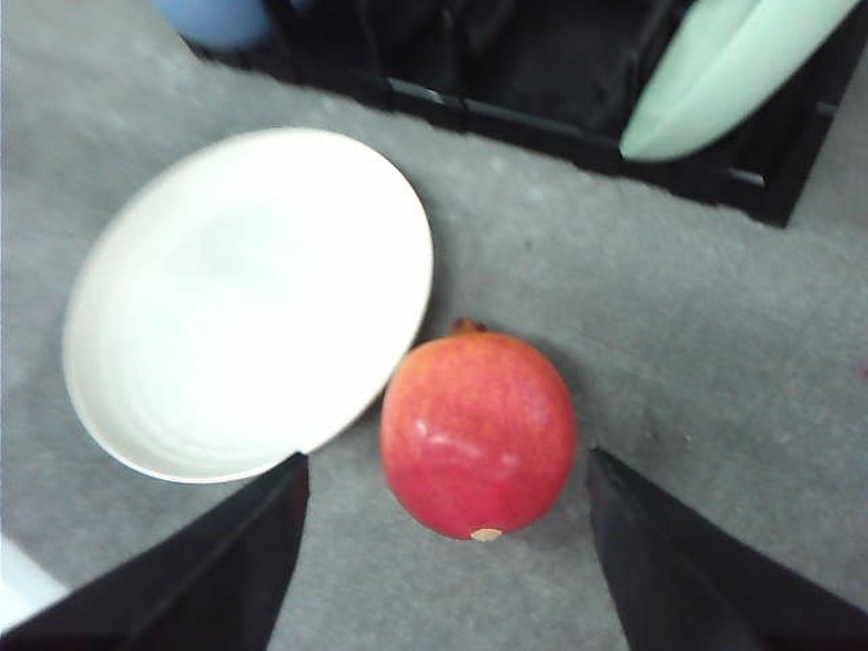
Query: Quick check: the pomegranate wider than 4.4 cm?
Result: Yes
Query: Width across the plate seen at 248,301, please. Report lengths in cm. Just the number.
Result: 20.1
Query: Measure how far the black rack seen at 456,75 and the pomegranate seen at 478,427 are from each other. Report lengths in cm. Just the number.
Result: 20.3
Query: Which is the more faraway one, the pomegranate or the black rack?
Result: black rack
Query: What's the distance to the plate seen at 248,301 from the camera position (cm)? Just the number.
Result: 34.3
